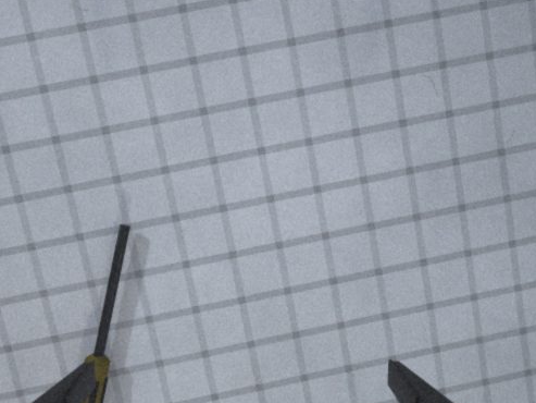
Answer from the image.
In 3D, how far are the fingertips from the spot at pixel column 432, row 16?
Roughly 178 mm
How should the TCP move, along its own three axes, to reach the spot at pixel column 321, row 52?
Right by 37 mm; up by 122 mm; forward by 65 mm
